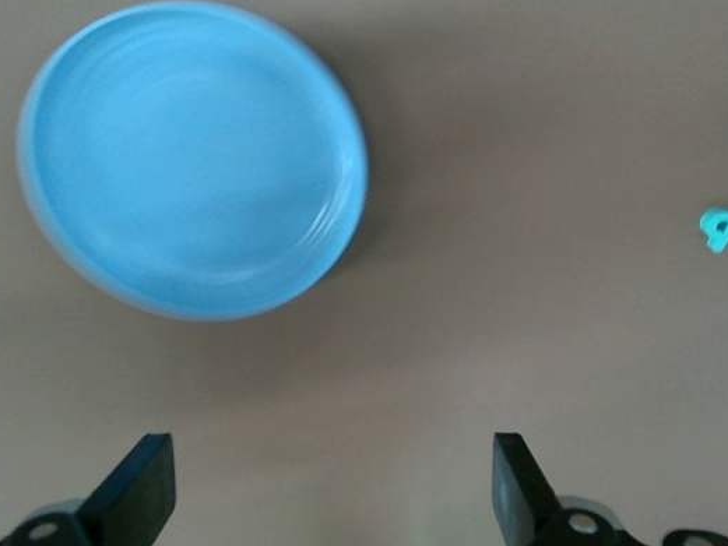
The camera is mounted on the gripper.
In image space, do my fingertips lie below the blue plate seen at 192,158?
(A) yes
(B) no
A
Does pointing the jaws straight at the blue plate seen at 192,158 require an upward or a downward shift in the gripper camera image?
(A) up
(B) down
A
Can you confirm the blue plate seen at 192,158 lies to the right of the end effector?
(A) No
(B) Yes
A
